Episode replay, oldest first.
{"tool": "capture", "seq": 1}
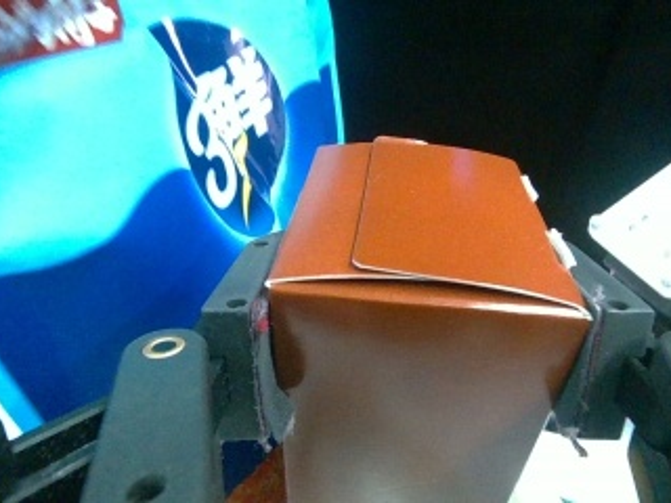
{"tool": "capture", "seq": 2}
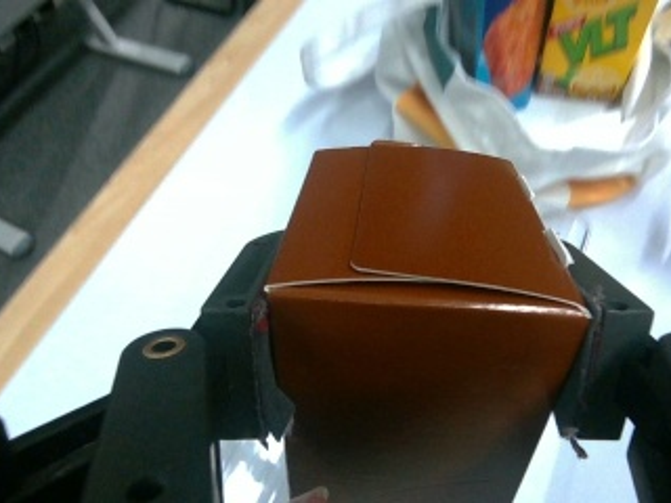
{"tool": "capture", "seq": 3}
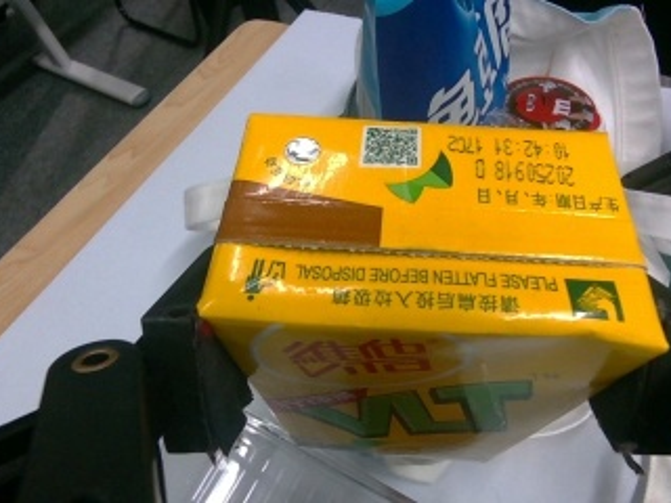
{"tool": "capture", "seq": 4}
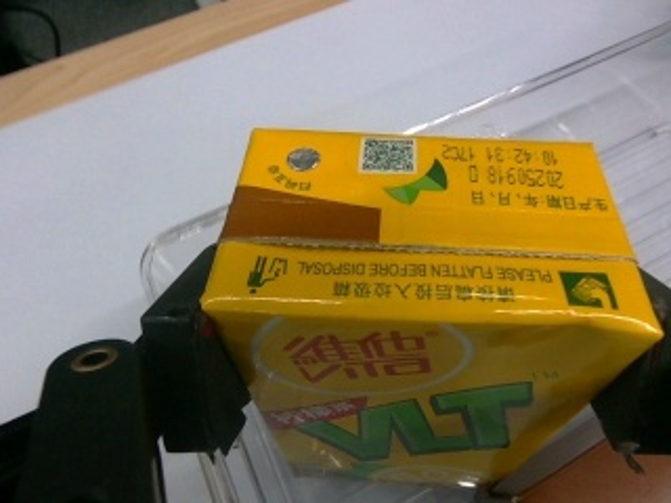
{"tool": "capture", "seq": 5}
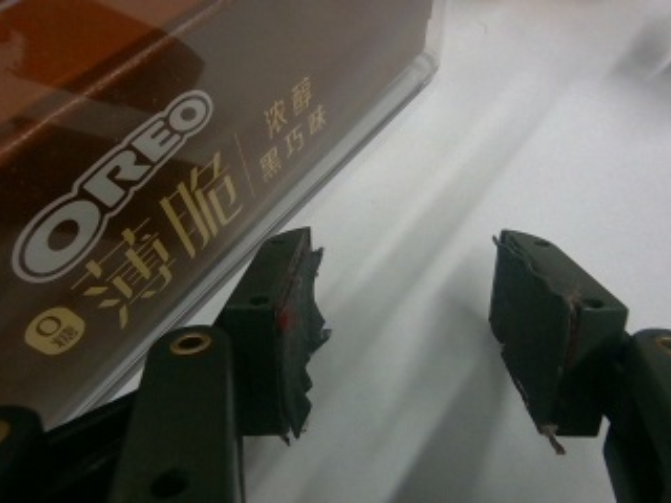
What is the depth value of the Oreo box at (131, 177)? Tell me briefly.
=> Roughly 3.1 in from the viewpoint.
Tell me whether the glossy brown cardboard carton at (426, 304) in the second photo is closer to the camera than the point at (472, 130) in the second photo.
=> Yes
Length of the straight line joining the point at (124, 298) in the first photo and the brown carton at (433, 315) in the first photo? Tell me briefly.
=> roughly 2.4 in
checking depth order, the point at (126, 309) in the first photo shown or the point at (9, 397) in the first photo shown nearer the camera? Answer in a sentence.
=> That would be the point at (9, 397) in the first photo shown.
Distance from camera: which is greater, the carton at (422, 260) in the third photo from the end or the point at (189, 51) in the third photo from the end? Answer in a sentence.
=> The point at (189, 51) in the third photo from the end is the farther one.
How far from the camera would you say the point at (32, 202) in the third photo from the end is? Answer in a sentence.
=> That's 50.5 in.
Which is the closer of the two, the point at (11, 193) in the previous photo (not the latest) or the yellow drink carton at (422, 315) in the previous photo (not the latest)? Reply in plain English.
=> Should be the yellow drink carton at (422, 315) in the previous photo (not the latest).
